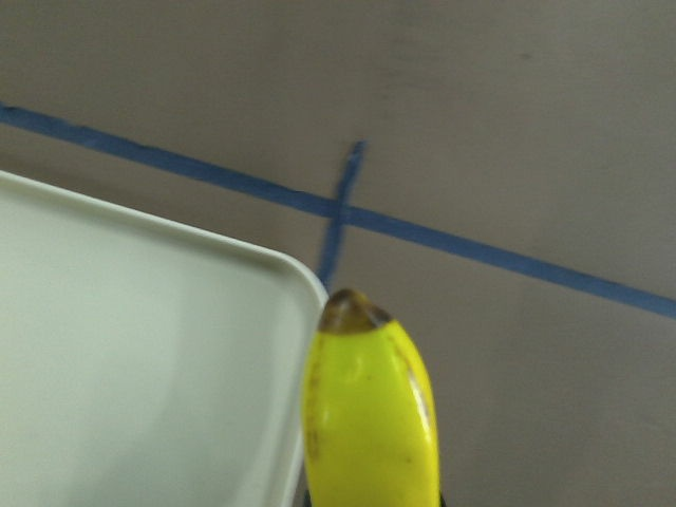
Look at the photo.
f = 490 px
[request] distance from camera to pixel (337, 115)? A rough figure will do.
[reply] 0.24 m
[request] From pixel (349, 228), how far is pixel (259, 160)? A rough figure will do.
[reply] 0.05 m
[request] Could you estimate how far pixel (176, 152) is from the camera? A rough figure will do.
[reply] 0.23 m
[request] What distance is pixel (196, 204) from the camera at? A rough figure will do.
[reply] 0.23 m
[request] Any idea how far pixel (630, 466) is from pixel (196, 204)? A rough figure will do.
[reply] 0.25 m
